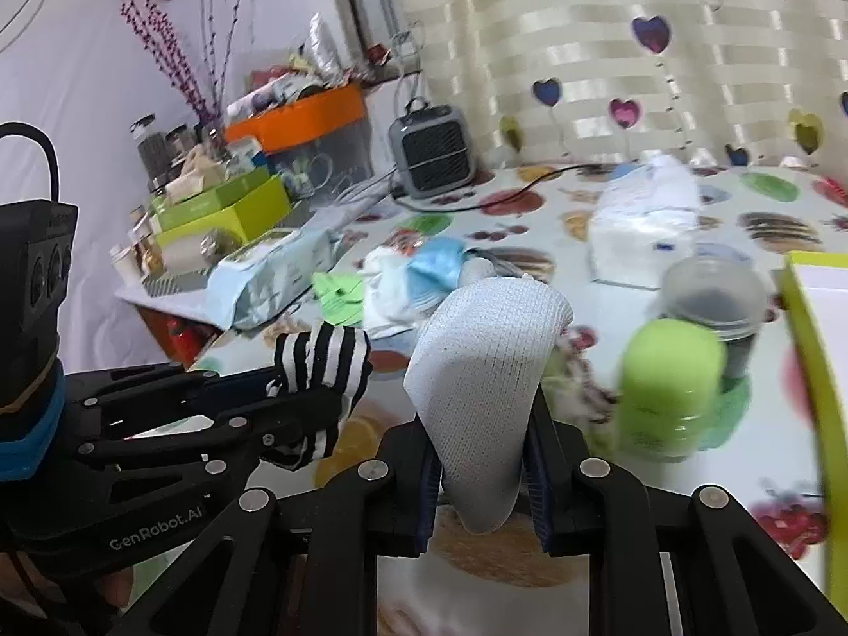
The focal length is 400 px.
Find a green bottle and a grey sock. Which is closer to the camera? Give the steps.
Green bottle: pixel (670, 384), depth ≈ 15.6 cm
Grey sock: pixel (487, 371), depth ≈ 9.6 cm
Comparison: 9.6 < 15.6
Closer: grey sock
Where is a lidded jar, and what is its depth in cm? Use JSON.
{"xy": [715, 307], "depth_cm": 18.5}
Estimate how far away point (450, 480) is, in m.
0.094
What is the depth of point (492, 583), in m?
0.148
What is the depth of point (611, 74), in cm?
51.2
